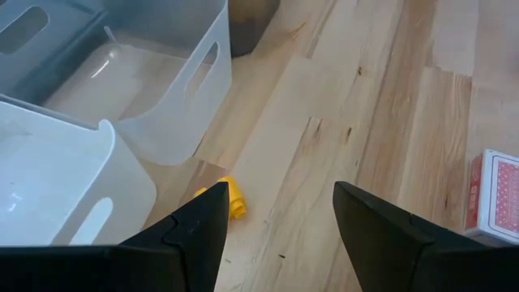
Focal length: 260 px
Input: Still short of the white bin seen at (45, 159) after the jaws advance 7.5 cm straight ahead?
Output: Yes
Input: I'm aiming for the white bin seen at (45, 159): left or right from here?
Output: Left
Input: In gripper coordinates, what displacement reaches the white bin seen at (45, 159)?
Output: 20.9 cm to the left, 3.6 cm down and 12.4 cm forward
